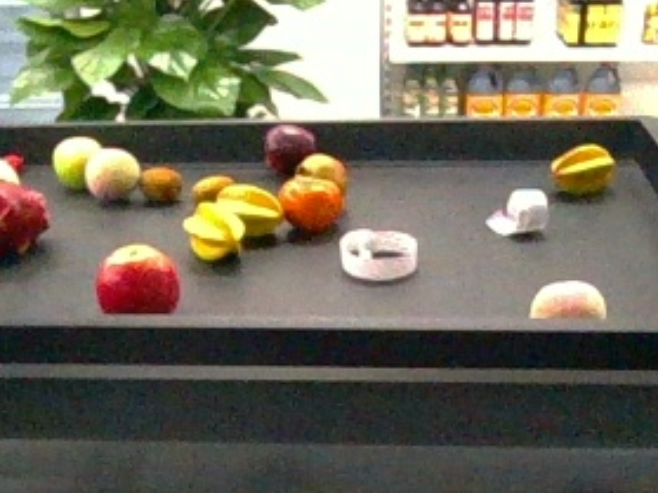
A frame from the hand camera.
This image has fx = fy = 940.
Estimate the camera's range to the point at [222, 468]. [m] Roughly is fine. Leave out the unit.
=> 0.8
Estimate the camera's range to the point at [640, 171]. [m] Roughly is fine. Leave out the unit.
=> 1.5
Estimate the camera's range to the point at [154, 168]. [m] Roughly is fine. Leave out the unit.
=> 1.5
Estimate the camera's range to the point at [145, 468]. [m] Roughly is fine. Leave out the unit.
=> 0.8
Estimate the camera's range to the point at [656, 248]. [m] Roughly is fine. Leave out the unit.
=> 1.2
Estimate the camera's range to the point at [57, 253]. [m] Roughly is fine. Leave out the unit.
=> 1.3
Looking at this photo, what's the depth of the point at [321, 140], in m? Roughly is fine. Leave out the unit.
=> 1.6
